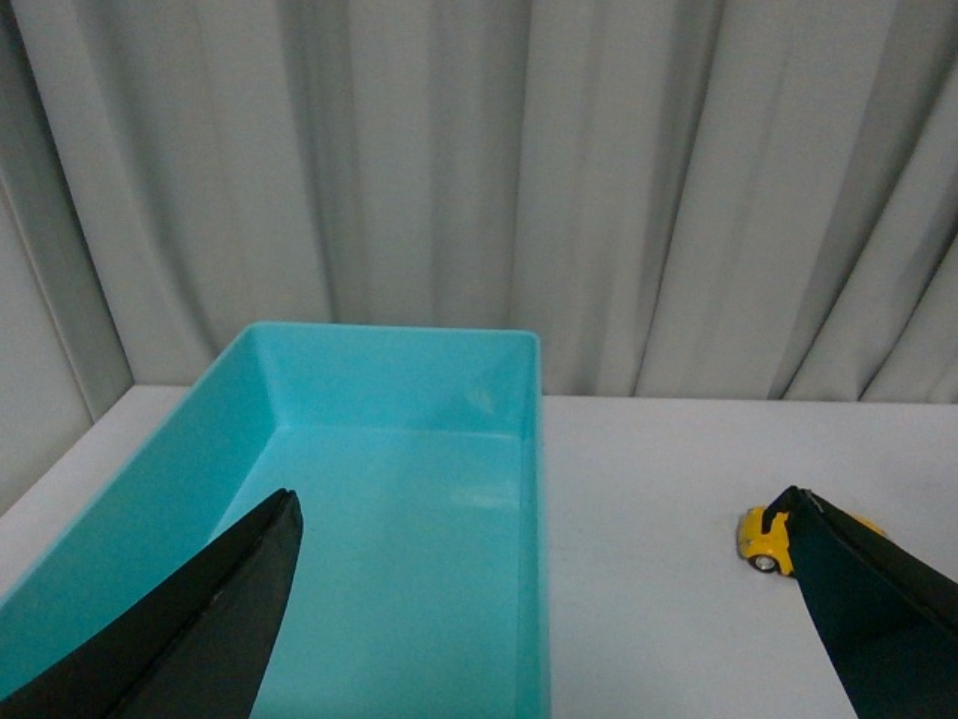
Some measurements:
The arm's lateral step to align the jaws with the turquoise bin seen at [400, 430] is eight centimetres left.
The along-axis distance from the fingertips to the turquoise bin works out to thirty-five centimetres.
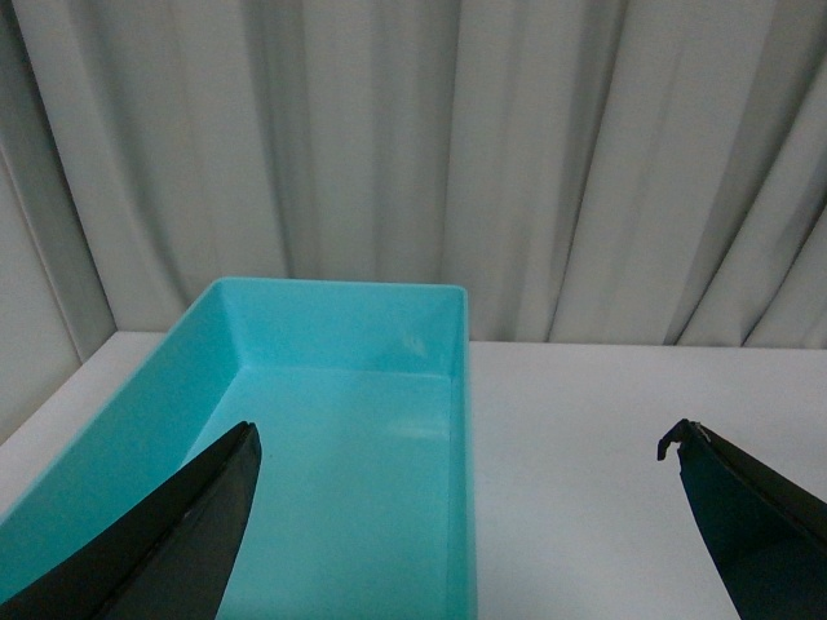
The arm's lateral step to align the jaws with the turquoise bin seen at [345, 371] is eight centimetres left.
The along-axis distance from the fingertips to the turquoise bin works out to thirty-five centimetres.
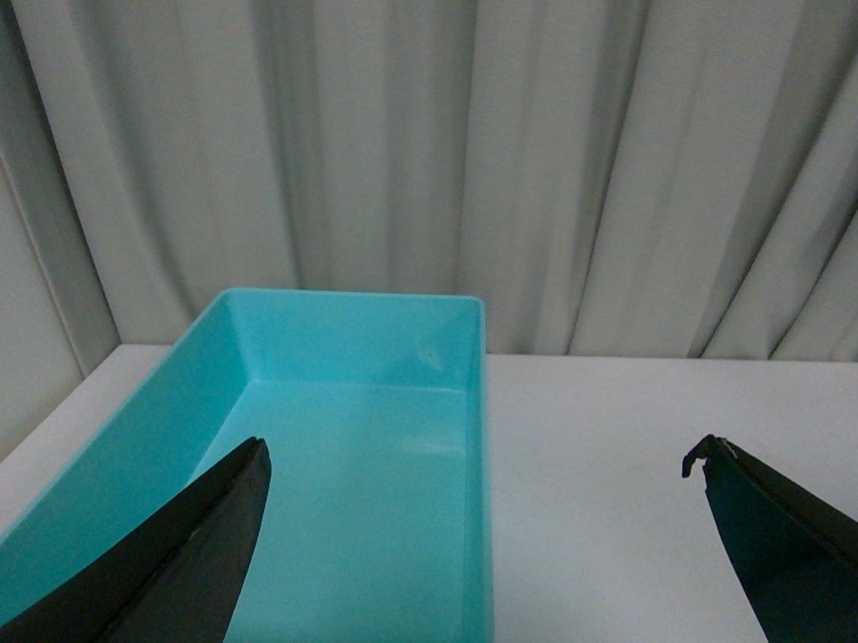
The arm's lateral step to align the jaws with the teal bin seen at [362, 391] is seven centimetres left.
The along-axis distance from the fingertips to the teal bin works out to thirty-four centimetres.
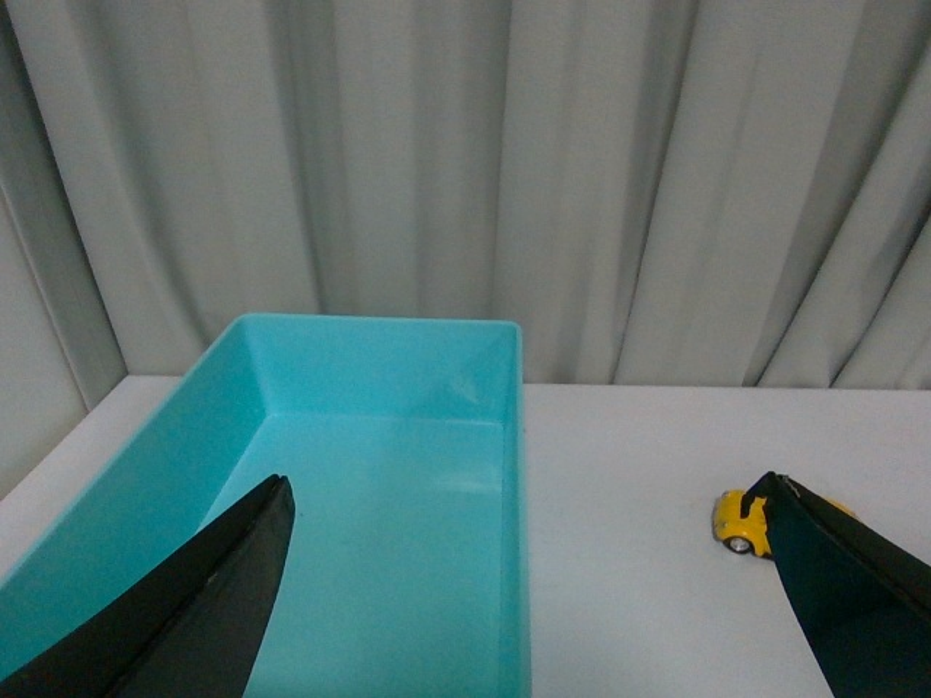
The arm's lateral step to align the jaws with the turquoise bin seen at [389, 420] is eight centimetres left.
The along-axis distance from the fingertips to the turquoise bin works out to thirty-five centimetres.
